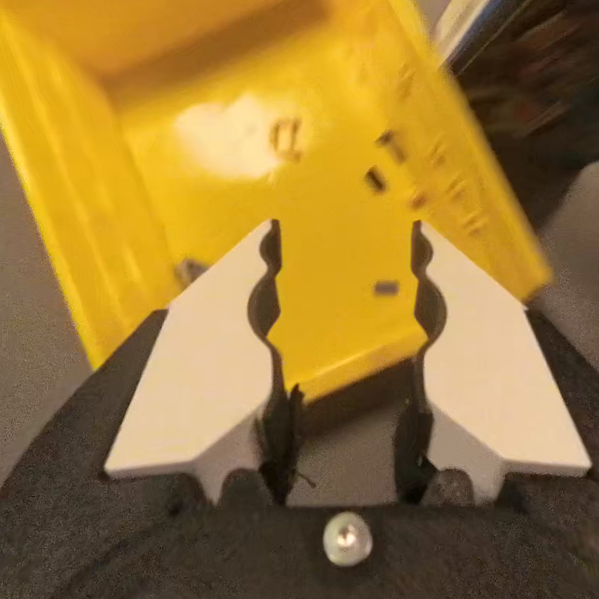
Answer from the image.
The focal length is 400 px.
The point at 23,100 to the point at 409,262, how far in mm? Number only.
246

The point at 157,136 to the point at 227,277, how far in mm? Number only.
252

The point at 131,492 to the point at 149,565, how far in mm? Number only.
14

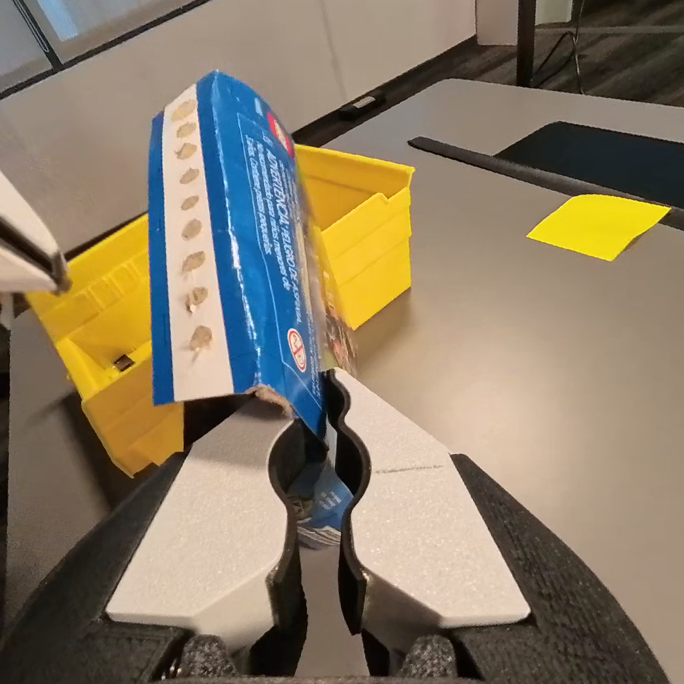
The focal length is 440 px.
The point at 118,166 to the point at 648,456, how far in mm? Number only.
2842

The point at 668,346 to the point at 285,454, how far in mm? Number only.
301

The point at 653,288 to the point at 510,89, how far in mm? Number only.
456

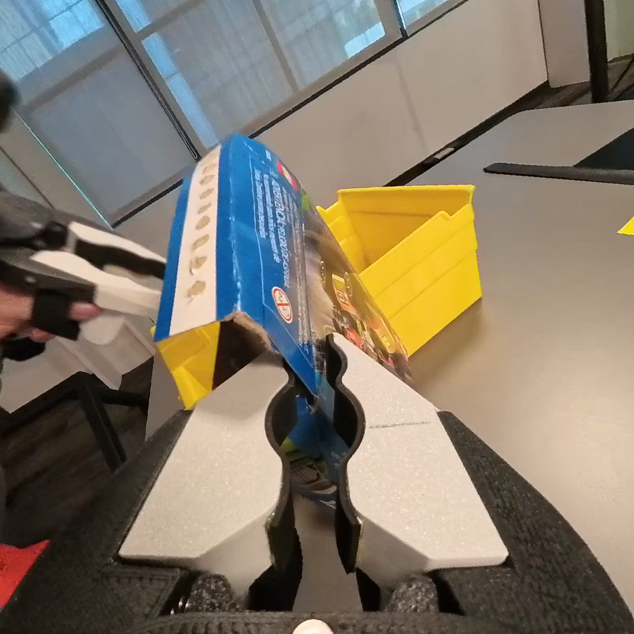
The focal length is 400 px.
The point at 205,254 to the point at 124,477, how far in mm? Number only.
65

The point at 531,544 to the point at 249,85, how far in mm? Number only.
3032

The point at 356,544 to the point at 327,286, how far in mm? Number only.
106

